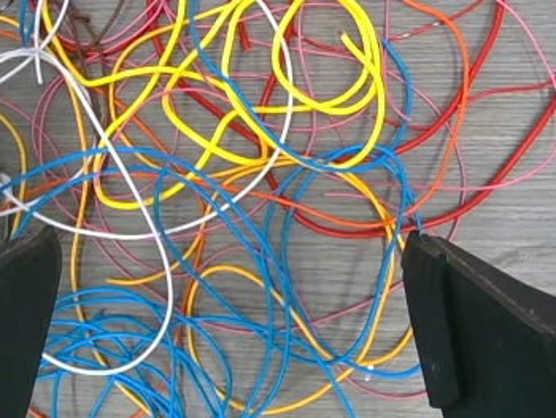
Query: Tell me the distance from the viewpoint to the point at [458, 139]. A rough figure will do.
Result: 29 cm
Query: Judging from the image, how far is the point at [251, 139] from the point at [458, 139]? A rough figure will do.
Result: 9 cm
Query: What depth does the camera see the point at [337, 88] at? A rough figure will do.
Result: 29 cm
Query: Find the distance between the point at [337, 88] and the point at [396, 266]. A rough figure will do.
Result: 9 cm
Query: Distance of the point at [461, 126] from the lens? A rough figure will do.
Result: 29 cm
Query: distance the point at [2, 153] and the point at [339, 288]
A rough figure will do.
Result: 17 cm
